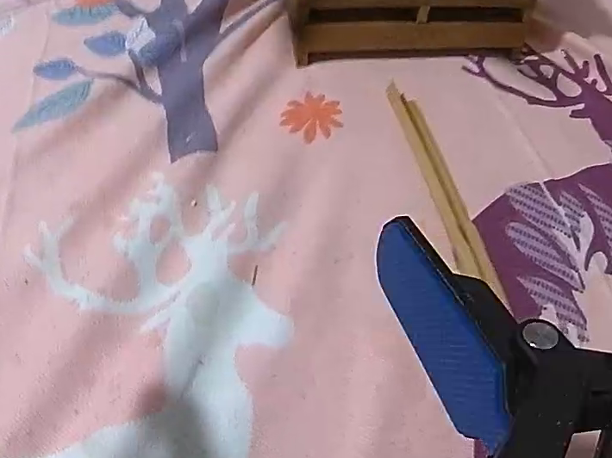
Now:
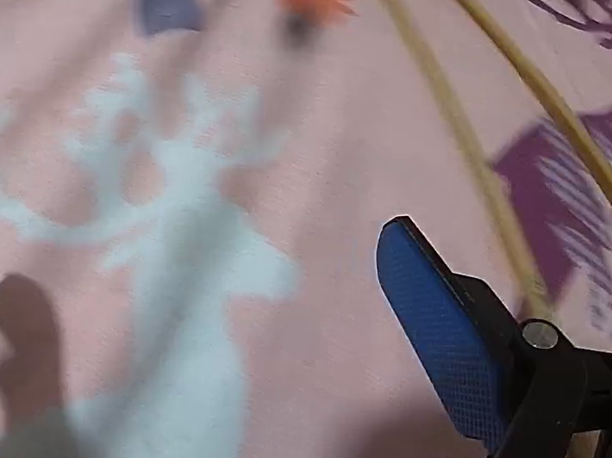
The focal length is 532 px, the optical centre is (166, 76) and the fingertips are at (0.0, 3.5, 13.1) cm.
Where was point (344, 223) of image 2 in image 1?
[329, 288]
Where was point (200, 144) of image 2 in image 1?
[216, 237]
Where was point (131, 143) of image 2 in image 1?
[163, 239]
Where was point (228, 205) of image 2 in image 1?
[238, 280]
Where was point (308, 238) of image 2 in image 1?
[300, 301]
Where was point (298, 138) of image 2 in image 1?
[293, 227]
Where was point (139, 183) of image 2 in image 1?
[169, 268]
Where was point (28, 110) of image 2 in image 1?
[84, 218]
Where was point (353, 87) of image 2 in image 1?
[339, 184]
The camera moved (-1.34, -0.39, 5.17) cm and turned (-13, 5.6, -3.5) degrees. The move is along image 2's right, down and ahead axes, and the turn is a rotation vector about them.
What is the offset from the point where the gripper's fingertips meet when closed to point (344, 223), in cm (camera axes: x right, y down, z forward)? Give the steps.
Match in image 1: (329, 288)
Lens distortion: large, but it has little effect on this depth
Without the rotation = (329, 288) rotated by (13, -5.6, 3.5) degrees = (257, 162)
Disparity in x = 257 − 344 = -87 px
Pixels from centre = 257 − 166 = 91 px
Depth = (focal length × move right − pixels from centre × move ahead) ÷ disparity = (532 × (-1.34) − 91 × 5.17) ÷ (-87) = (-712.88 − 470.47) ÷ (-87) = -1183.35 ÷ (-87) = 13.6 cm
Right of the camera ≈ 4.9 cm
Down from the camera ≈ 4.0 cm
Offset = (right, down, depth) − fingertips = (4.9, 4.0, 13.6) − (0.0, 3.5, 13.1) = (4.9, 0.5, 0.5) cm
Is that point where the fingertips would close? maybe
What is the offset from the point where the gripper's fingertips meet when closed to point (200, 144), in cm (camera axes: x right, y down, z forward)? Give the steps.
Match in image 1: (216, 237)
Lens distortion: small
Without the rotation = (216, 237) rotated by (13, -5.6, 3.5) degrees = (157, 112)
Disparity in x = 157 − 200 = -43 px
Pixels from centre = 157 − 166 = -9 px
Depth = (focal length × move right − pixels from centre × move ahead) ÷ disparity = (532 × (-1.34) − (-9) × 5.17) ÷ (-43) = (-712.88 − (-46.53)) ÷ (-43) = -666.35 ÷ (-43) = 15.5 cm
Right of the camera = (x − centre x) × depth ÷ focal length = (200 − 166) × 15.5 ÷ 532 = 1.0 cm
Down from the camera = (y − centre y) × depth ÷ focal length = (144 − 76) × 15.5 ÷ 532 = 2.0 cm
Offset = (right, down, depth) − fingertips = (1.0, 2.0, 15.5) − (0.0, 3.5, 13.1) = (1.0, -1.5, 2.4) cm
Is that point where the fingertips would close? no
